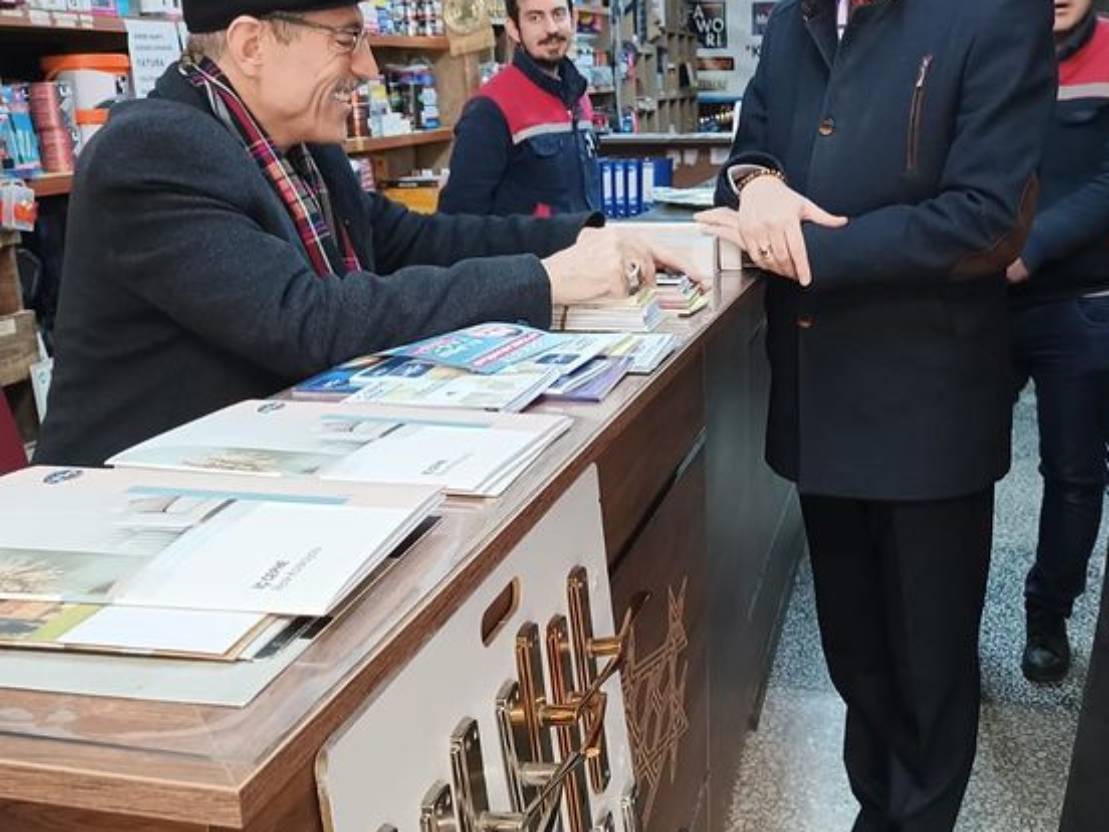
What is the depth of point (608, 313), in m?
1.830
